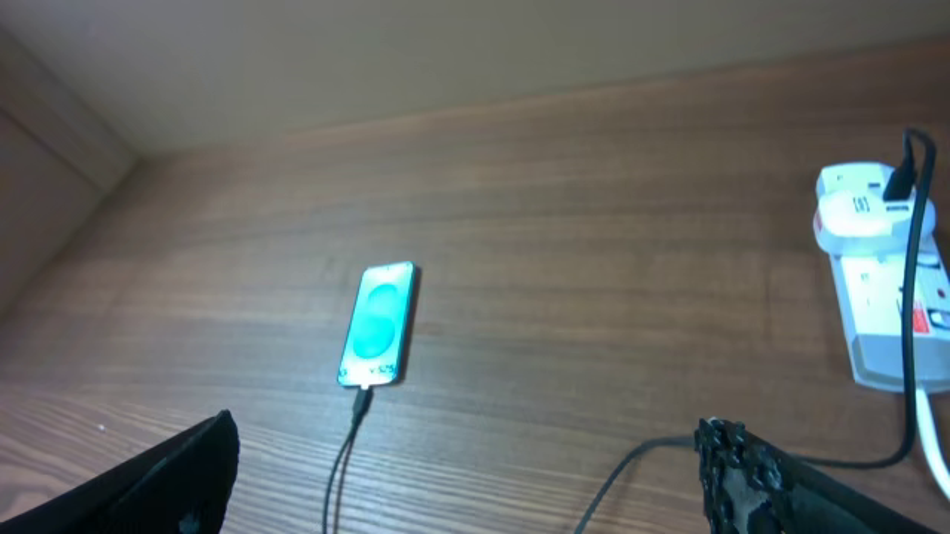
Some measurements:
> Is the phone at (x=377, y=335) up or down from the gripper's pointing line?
Down.
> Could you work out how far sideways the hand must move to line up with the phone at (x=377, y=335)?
Left by 9.9 centimetres.
